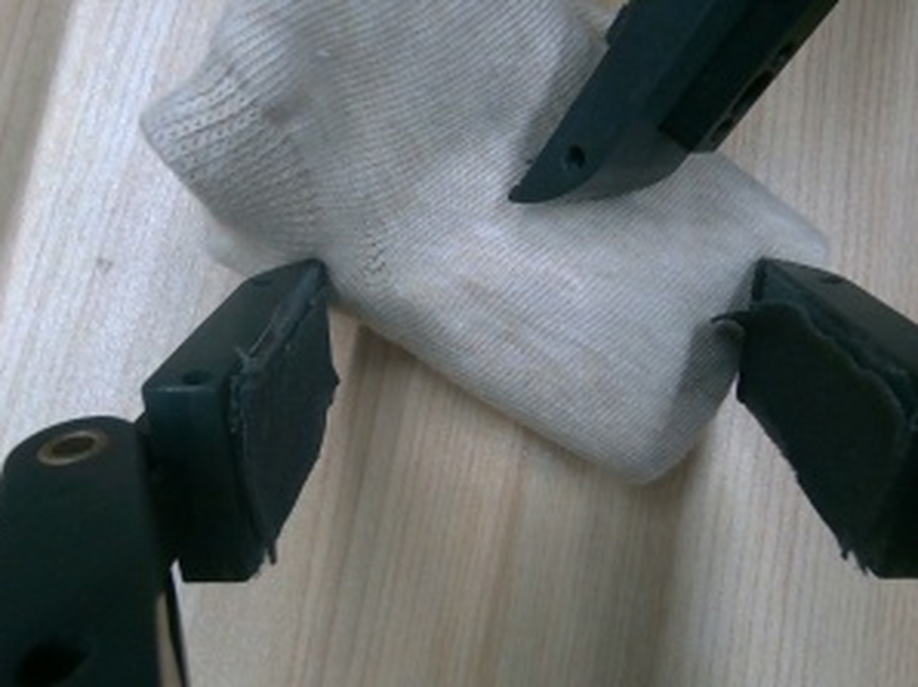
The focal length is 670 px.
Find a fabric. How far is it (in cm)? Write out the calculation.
Location: (365, 112)
Edge pixels: (233, 10), (735, 356)
Apparent size = sqrt((735 - 233)^2 + (356 - 10)^2) = 610 px
True size: about 7.4 cm
Distance from the camera = focal length * true size / apparent size = 670 * 7.4 / 610 = 8.1 cm
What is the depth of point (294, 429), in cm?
7.5
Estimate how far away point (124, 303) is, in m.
0.112
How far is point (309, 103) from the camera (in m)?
0.072
